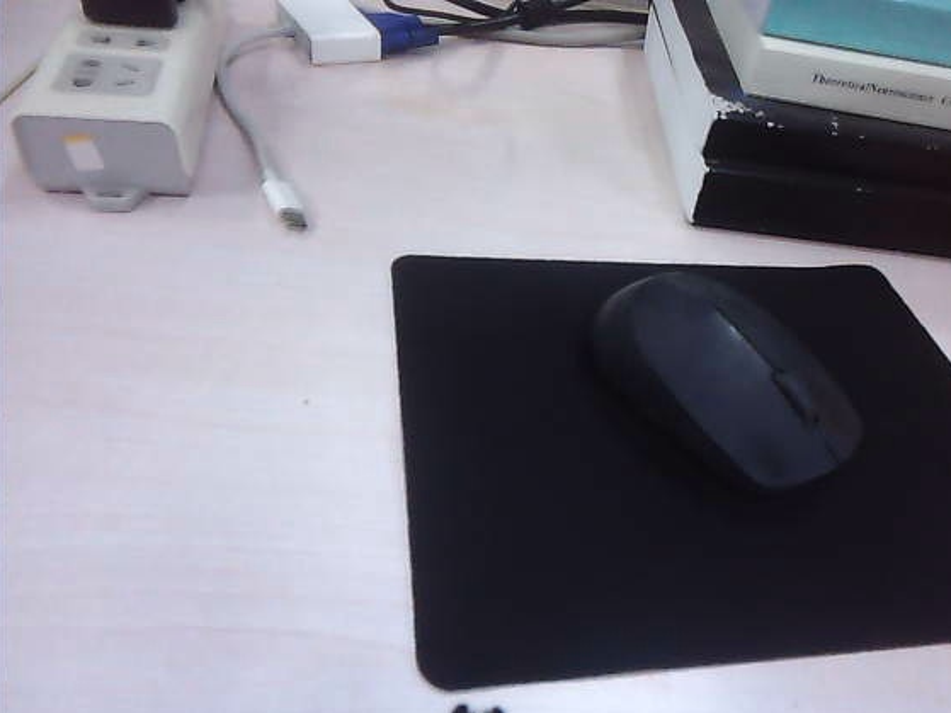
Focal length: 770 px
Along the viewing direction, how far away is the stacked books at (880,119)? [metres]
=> 0.359 metres
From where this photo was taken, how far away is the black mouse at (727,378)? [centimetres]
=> 23.8 centimetres
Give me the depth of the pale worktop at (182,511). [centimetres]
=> 21.2 centimetres
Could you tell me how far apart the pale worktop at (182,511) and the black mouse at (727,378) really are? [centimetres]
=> 16.2 centimetres
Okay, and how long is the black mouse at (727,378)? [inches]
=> 3.7 inches
